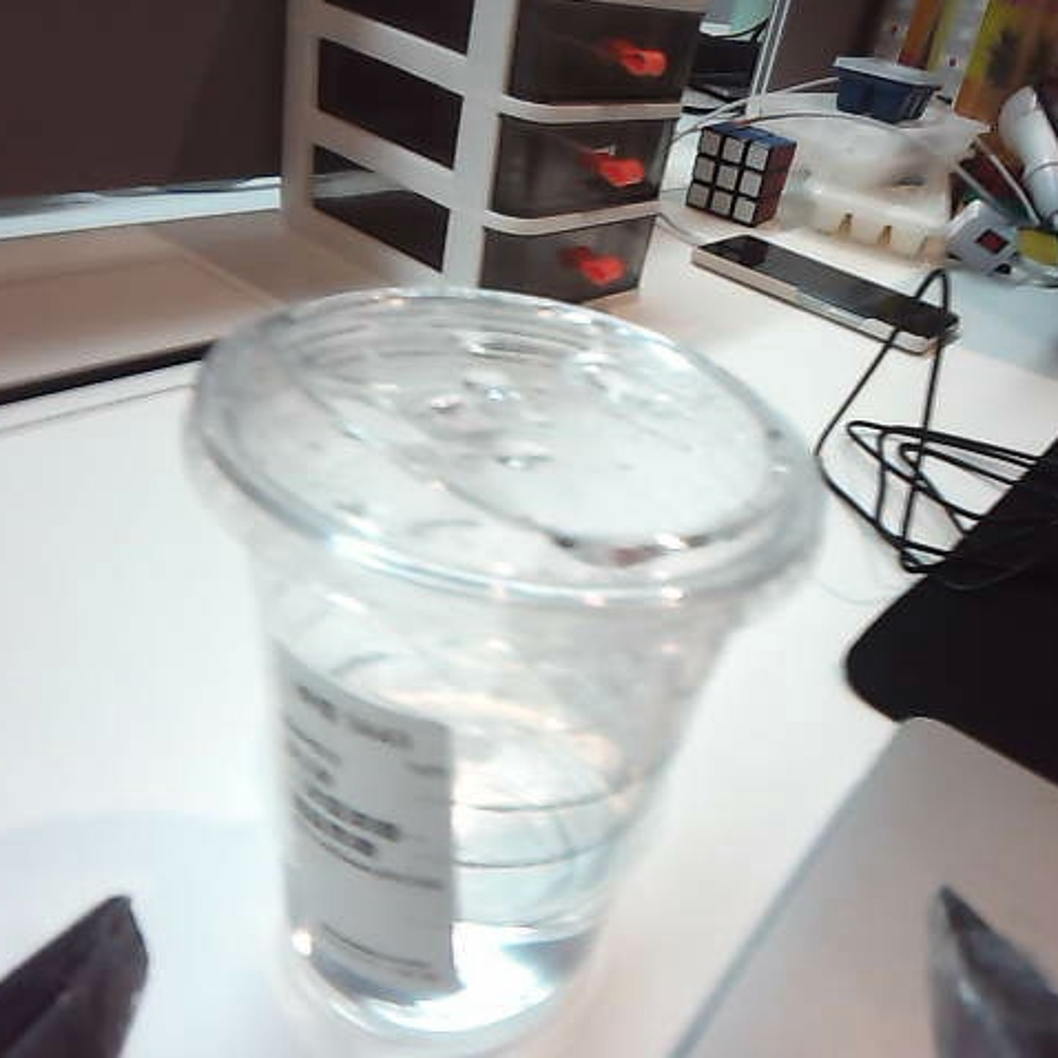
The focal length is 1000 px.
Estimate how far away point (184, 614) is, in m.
0.279
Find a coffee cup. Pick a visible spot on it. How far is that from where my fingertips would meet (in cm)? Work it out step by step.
Where the fingertips would meet: pixel (529, 932), depth ≈ 9.5 cm
Coffee cup: pixel (481, 662), depth ≈ 12.6 cm
Ahead = object depth - fingertip depth = 12.6 - 9.5 = 3.1 cm
Right of the fingertips ≈ -0.9 cm
Down from the fingertips ≈ -2.1 cm
Total distance = √(ahead² + right² + down²) = √(3.1² + (-0.9)² + (-2.1)²) = 3.9 cm
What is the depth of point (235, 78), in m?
0.502
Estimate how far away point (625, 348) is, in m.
0.179
